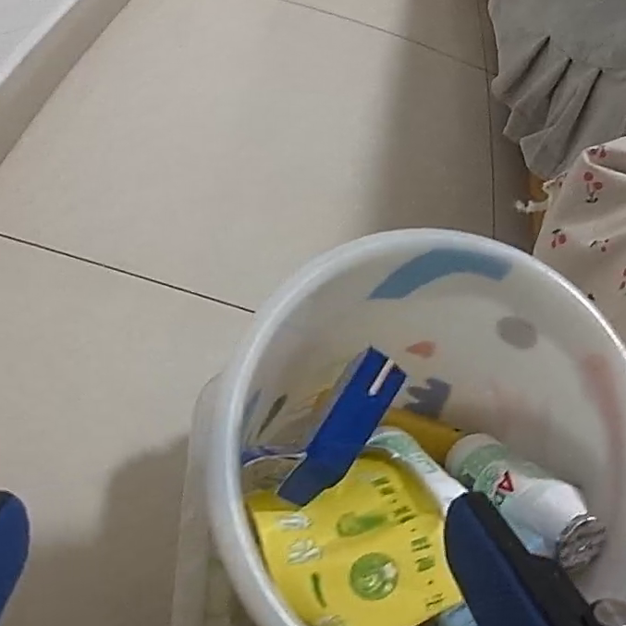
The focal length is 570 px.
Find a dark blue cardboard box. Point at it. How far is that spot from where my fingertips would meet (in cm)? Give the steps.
Where the fingertips would meet: at (234, 498), depth ≈ 13.1 cm
Dark blue cardboard box: at (342, 424), depth ≈ 19.8 cm
Forward = object depth − fingertip depth = 19.8 − 13.1 = 6.7 cm
Right of the fingertips ≈ 3.8 cm
Down from the fingertips ≈ -0.8 cm
Total distance = √(forward² + right² + down²) = √(6.7² + 3.8² + (-0.8)²) = 7.7 cm
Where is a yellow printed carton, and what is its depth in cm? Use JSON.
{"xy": [351, 563], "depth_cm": 18.0}
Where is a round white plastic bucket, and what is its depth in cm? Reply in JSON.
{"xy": [619, 415], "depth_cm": 20.0}
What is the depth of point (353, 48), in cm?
75.9
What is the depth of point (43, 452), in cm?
46.3
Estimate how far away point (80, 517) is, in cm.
44.6
